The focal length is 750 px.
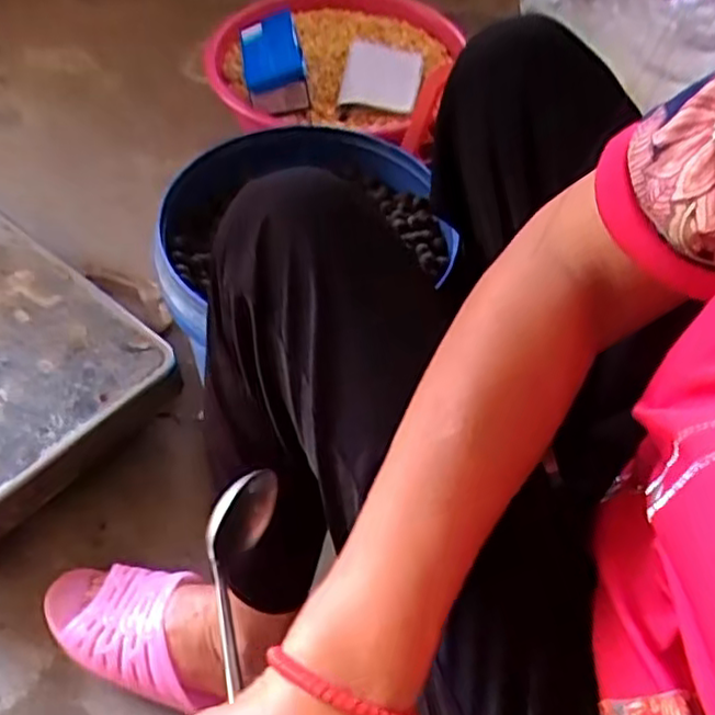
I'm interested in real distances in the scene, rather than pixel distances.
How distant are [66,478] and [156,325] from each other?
0.25m

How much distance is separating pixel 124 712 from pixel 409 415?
456mm

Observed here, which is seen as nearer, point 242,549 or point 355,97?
point 242,549

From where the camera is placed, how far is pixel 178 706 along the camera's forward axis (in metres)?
0.61

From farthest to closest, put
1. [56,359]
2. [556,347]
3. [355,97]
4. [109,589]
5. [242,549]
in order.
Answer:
[355,97] → [56,359] → [109,589] → [242,549] → [556,347]

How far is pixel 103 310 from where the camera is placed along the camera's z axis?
78.0 cm

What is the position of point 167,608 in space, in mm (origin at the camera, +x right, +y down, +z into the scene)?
(-161, 212, 631)

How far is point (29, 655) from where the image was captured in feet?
2.15

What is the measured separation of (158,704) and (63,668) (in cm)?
9.4

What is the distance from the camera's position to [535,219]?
14.31 inches

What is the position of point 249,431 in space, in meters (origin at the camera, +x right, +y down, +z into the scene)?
(-0.063, 0.043, 0.433)

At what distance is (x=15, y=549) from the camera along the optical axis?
2.293 feet

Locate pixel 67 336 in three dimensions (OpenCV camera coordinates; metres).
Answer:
(-0.294, -0.022, 0.756)

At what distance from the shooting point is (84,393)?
718 mm

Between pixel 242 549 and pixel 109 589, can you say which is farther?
pixel 109 589

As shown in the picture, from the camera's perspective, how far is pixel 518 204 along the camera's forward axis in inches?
20.73

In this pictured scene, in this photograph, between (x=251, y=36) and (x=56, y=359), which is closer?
(x=56, y=359)

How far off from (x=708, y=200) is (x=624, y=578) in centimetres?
16.5

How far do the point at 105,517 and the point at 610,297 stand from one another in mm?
579

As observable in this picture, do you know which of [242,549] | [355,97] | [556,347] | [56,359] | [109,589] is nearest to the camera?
[556,347]

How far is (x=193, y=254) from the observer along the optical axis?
65.2 cm

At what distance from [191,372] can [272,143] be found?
0.32m

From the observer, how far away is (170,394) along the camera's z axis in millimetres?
755
